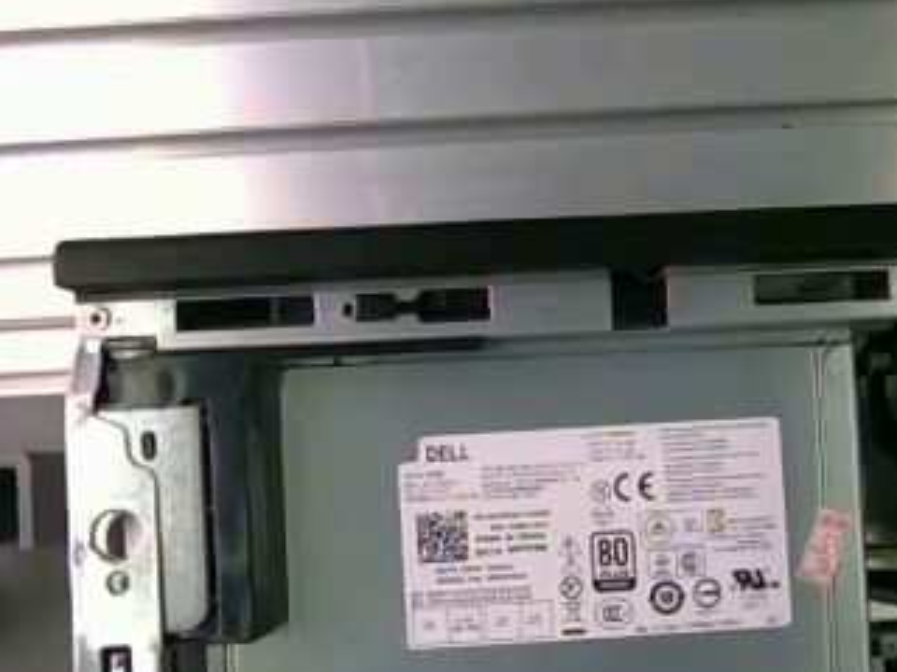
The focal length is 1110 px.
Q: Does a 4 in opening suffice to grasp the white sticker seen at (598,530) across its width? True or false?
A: true
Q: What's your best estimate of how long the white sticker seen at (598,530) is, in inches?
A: about 3.0 in
